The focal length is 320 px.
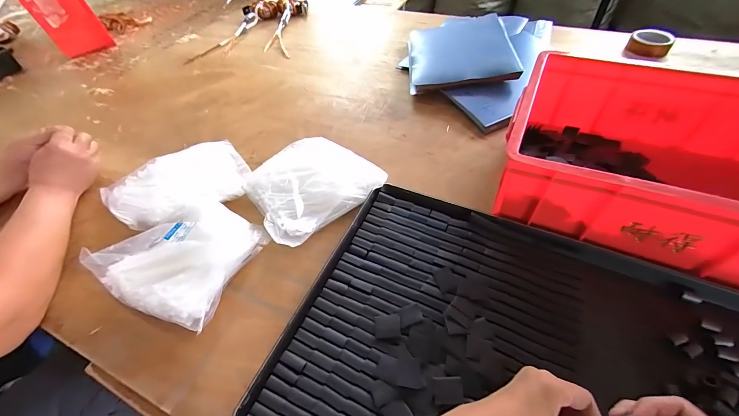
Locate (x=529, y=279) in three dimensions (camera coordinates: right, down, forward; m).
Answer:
(0.212, 0.095, 0.426)

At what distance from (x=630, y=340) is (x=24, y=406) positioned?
0.933 metres

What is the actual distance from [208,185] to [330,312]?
32.7cm

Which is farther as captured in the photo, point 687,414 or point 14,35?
point 14,35

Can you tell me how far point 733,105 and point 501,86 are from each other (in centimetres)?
33.6

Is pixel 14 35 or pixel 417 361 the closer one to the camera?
pixel 417 361

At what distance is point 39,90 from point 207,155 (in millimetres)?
730

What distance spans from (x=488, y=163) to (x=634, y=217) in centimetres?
23.6

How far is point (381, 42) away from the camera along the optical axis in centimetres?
93.6

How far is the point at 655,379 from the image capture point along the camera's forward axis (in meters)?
0.342

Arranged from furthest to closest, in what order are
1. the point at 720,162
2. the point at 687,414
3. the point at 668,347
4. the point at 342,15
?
the point at 342,15
the point at 720,162
the point at 668,347
the point at 687,414

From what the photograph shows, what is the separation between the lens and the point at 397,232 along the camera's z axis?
489 millimetres

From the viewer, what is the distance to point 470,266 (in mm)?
441

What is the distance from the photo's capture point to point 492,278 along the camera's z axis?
0.425 m

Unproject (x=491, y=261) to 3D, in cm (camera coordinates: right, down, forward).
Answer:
(17.0, 7.4, 44.5)

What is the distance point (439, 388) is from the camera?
0.345m

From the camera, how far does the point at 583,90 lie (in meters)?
0.537

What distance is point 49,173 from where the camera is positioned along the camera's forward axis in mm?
563

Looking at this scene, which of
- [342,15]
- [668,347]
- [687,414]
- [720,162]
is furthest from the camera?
[342,15]

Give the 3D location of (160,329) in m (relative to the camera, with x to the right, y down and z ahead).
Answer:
(-0.282, 0.164, 0.433)

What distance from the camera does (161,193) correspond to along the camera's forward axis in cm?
55.1

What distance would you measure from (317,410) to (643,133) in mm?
639

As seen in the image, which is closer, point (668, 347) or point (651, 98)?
point (668, 347)
